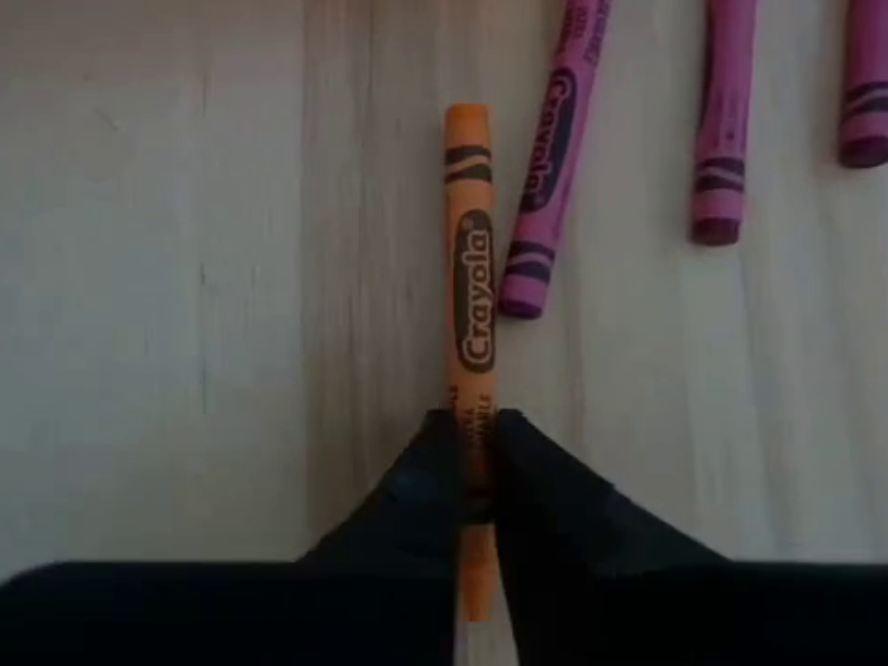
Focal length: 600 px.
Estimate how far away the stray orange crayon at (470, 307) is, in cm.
10.3
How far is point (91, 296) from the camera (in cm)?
10.3
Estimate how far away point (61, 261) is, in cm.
10.2
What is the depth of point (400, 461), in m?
0.083
